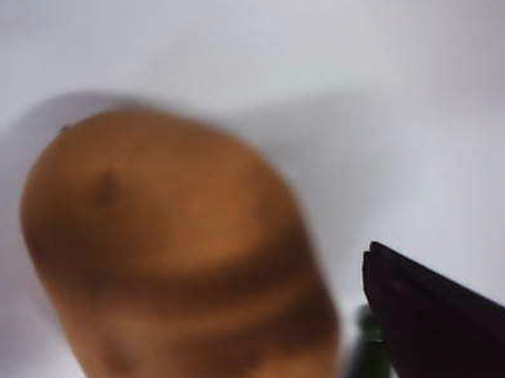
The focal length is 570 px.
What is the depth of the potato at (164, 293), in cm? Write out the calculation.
True size ≈ 6.2 cm
Endpoints: (62, 330), (312, 241)
Size in pixels = √((312 − 62)² + (330 − 241)²) = 265 px
Distance from the camera = focal length × true size / size in pixels = 570 × 6.2 / 265 = 13.3 cm
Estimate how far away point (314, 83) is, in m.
0.204
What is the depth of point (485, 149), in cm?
21.7
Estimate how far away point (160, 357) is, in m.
0.122
